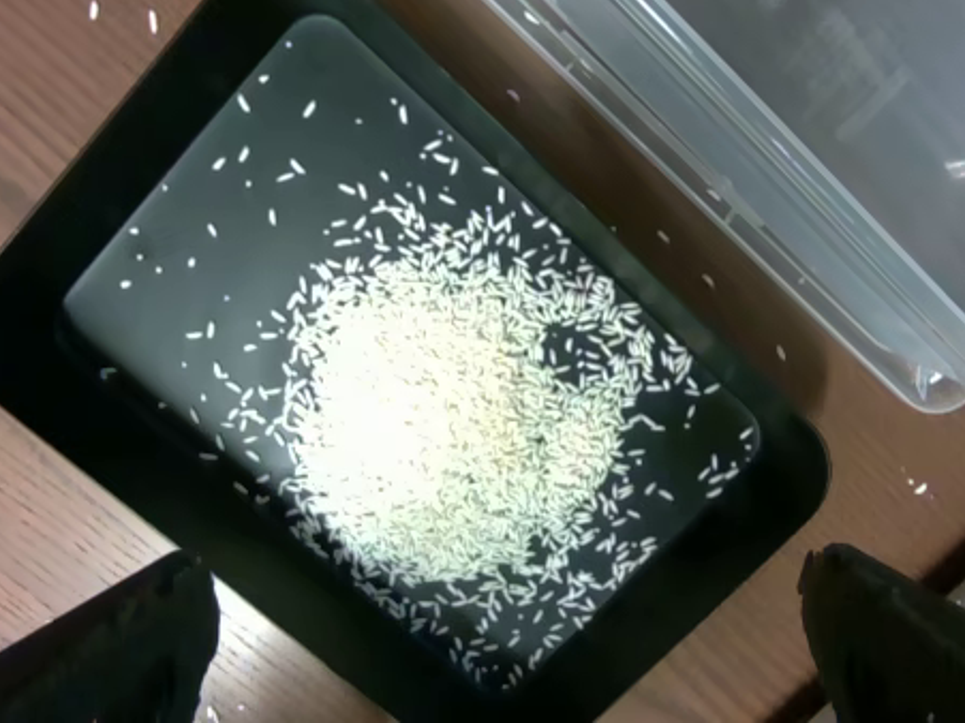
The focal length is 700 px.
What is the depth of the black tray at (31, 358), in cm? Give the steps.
Physical size ≈ 27.8 cm
Edges: (101, 129), (681, 636)
Size in the image = √((681 − 101)² + (636 − 129)²) = 770 px
Depth = focal length × physical size / size in the image = 700 × 27.8 / 770 = 25.3 cm
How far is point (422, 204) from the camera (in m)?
0.264
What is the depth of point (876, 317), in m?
0.275
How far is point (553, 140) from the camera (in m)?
0.263
